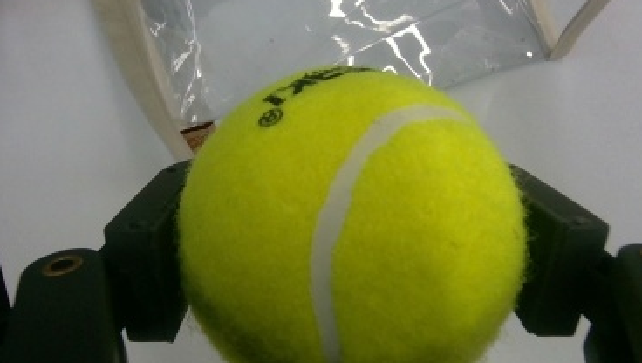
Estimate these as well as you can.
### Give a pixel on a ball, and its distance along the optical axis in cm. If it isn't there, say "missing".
(x=377, y=208), 5.8 cm

